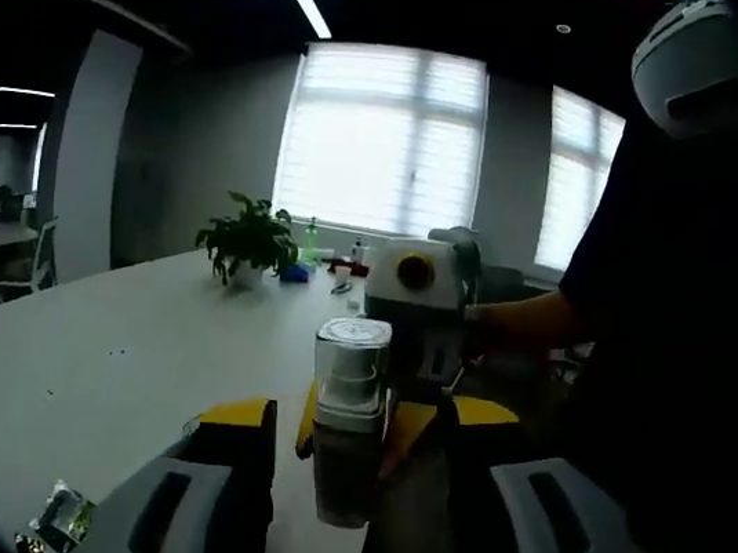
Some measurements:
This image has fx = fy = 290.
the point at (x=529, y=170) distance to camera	219 centimeters
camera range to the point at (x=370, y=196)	247 centimeters
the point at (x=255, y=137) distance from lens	242 centimeters
